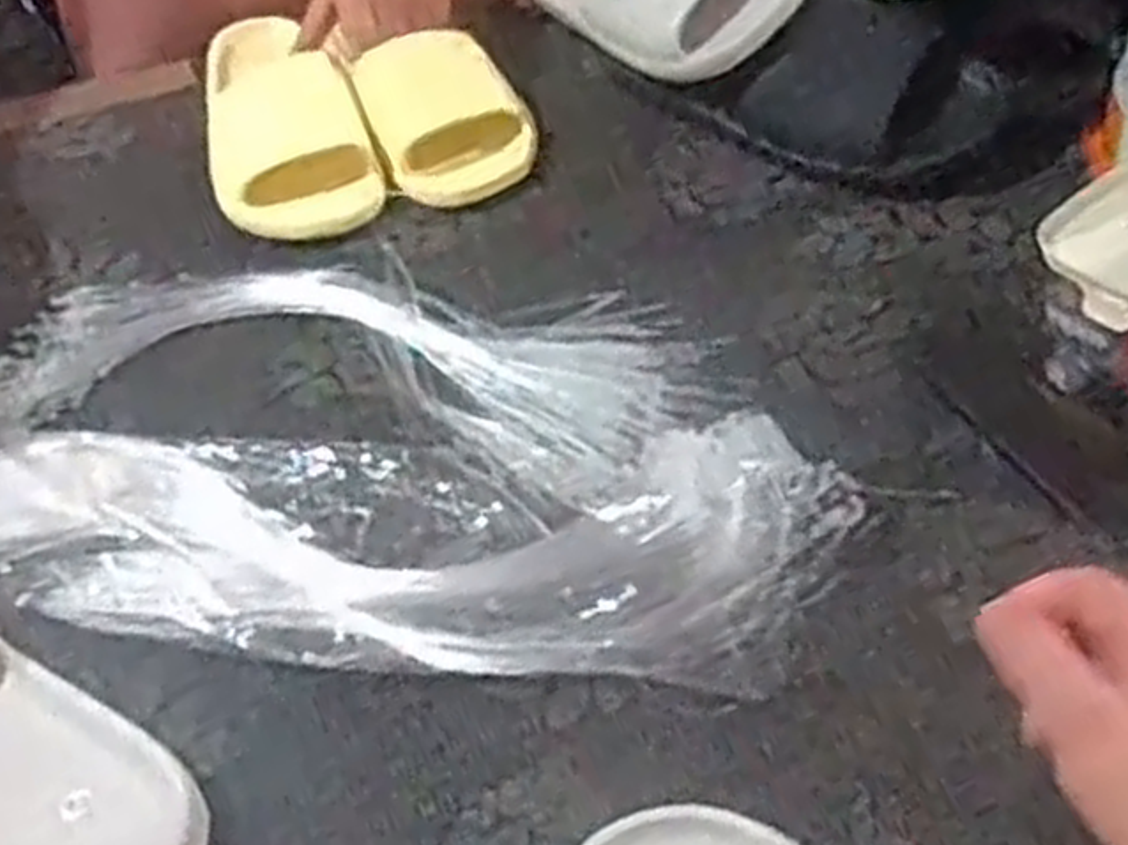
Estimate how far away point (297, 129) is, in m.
0.89
